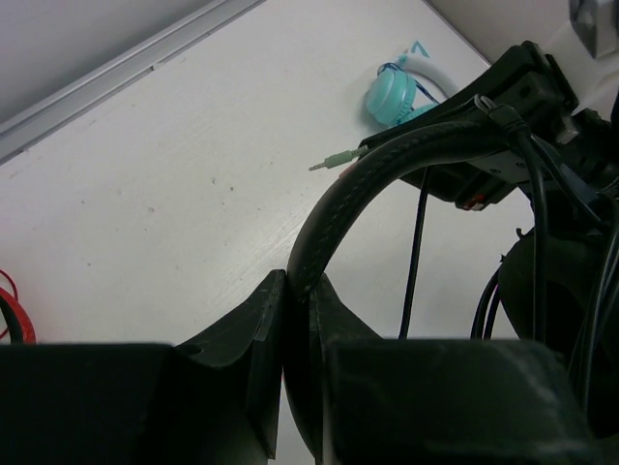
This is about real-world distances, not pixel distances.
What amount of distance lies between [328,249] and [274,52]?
1.865ft

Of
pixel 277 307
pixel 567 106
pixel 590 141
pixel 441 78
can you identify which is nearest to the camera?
pixel 277 307

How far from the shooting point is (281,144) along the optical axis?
1.846ft

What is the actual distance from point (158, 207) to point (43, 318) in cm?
18.2

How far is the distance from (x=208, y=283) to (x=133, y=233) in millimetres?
113

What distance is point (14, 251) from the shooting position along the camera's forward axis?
43.9cm

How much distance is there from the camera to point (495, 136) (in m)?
0.144

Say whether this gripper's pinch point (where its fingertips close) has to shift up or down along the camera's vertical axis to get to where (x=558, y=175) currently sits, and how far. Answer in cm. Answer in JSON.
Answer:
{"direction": "up", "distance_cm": 4.3}

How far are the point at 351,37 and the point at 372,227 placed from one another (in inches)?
13.51

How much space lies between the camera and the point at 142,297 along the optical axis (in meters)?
0.461

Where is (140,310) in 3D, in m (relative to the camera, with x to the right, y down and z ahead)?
(-0.208, 0.088, 0.456)

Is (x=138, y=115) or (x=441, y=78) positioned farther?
(x=441, y=78)

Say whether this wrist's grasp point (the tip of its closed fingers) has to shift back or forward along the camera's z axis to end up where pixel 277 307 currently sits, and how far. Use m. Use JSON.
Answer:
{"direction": "back", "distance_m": 0.043}

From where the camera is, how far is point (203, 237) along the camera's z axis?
49.8cm

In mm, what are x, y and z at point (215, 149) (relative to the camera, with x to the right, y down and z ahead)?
(-137, -124, 534)

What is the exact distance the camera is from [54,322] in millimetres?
431

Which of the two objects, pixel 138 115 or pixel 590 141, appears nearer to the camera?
pixel 590 141

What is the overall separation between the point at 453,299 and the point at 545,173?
0.428m

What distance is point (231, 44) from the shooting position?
58.7cm

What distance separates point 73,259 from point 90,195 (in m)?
0.084

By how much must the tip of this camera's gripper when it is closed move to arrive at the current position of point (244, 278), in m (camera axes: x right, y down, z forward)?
(-0.083, 0.037, 0.348)

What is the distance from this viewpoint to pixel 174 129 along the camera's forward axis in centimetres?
52.8

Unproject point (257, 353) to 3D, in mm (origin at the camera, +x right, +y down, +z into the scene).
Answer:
(-11, 24, 79)

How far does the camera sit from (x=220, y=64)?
573 millimetres

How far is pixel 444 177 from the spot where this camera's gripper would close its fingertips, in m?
0.177

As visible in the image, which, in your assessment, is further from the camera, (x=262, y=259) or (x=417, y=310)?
(x=417, y=310)

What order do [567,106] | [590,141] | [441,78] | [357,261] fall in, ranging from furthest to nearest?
[441,78] > [357,261] > [590,141] > [567,106]
